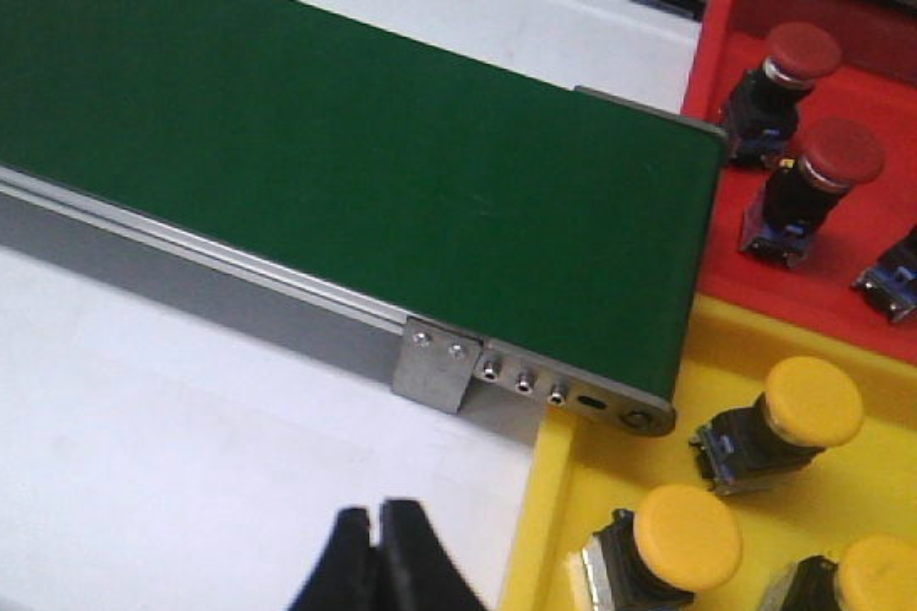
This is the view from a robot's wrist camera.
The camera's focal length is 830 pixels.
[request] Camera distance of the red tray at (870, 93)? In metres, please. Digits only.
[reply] 0.519
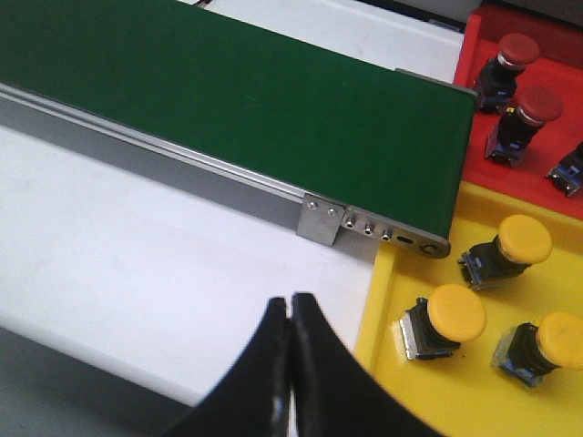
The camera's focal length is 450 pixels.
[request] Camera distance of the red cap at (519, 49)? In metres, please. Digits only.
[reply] 0.419
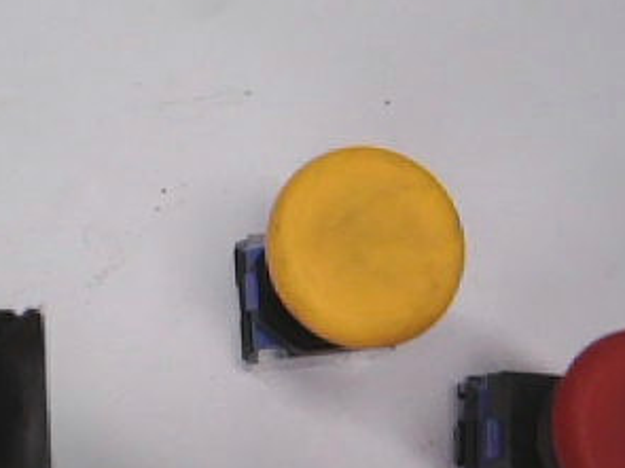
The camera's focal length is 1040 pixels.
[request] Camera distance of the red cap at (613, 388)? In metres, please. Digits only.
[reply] 0.199
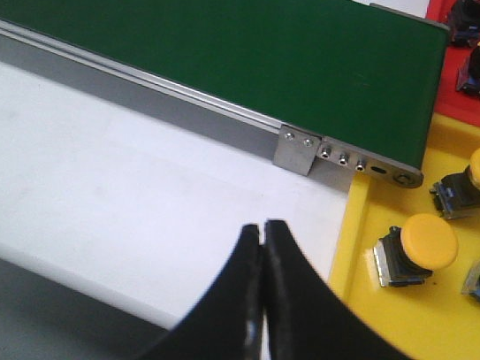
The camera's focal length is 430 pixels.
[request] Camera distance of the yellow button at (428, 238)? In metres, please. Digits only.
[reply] 0.293
